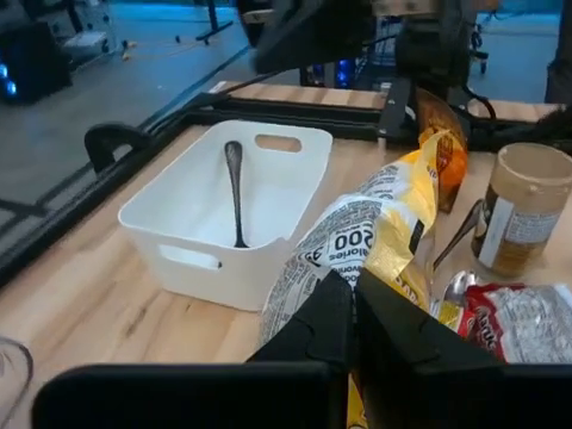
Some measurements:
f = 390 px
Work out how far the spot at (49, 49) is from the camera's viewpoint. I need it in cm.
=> 319.8
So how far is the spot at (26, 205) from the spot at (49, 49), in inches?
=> 70.6
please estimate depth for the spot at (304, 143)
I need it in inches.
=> 16.8
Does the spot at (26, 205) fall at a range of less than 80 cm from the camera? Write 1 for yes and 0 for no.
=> 0
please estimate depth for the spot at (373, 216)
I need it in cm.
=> 11.0
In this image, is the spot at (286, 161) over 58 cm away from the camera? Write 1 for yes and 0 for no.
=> 0
